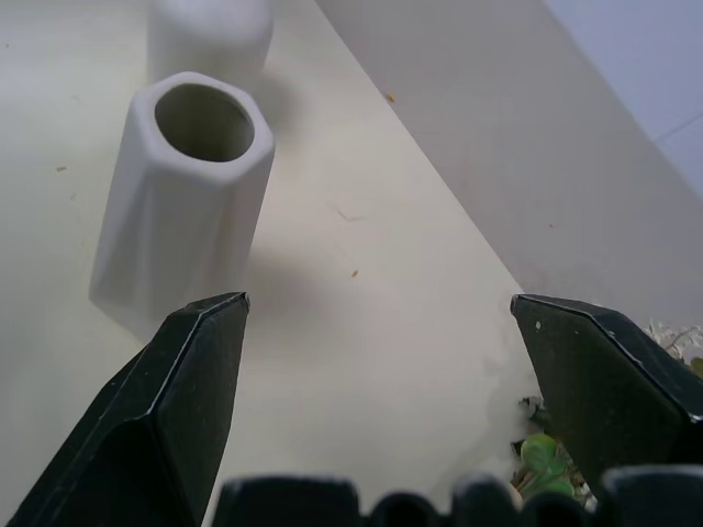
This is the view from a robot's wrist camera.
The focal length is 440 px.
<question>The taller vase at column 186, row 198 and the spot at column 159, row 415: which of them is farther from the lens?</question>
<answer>The taller vase at column 186, row 198</answer>
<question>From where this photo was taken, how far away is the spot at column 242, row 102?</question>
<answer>14.5cm</answer>
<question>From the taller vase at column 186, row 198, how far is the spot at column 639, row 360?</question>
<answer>12.6cm</answer>
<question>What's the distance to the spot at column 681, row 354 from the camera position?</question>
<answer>32.9cm</answer>
